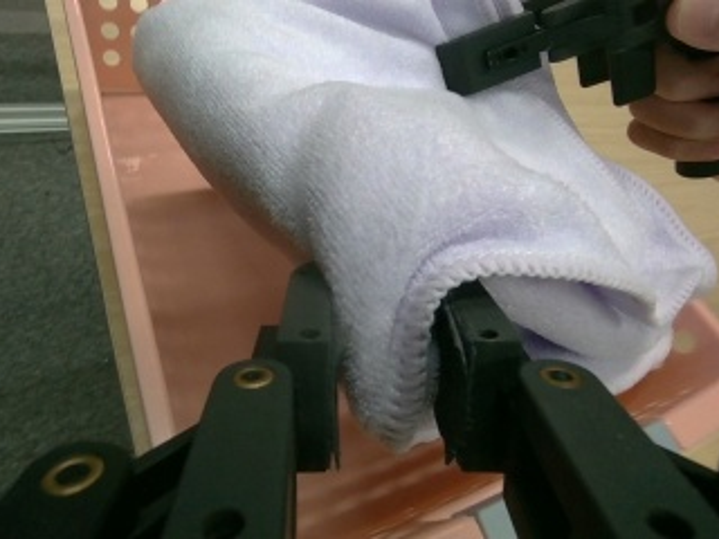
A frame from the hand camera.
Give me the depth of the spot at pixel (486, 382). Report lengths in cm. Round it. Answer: 8 centimeters
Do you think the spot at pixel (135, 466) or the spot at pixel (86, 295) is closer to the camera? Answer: the spot at pixel (135, 466)
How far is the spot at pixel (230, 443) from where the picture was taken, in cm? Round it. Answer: 6 centimeters
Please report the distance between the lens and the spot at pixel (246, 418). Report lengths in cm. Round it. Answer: 6 centimeters
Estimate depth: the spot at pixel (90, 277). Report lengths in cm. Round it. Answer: 94 centimeters
